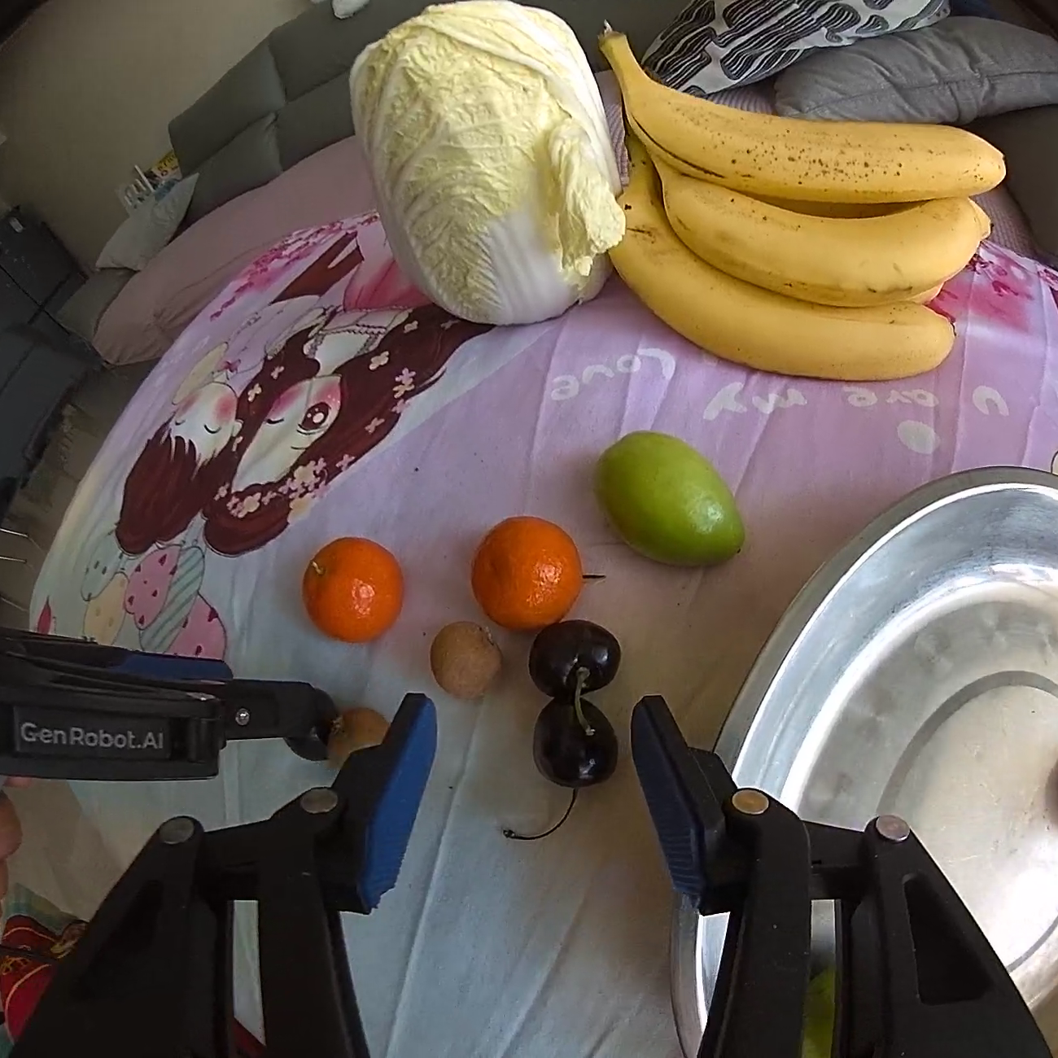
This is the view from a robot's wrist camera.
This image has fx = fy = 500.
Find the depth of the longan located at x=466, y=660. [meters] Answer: About 0.157 meters.
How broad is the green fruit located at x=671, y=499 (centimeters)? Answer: About 5.1 centimeters.
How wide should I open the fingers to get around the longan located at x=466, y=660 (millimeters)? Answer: About 24 millimeters.
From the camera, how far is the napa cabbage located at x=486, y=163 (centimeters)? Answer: About 13.4 centimeters.
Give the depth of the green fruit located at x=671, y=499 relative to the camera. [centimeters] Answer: About 14.6 centimeters.
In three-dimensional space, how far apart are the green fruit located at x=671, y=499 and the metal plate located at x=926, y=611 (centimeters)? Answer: About 9.7 centimeters.
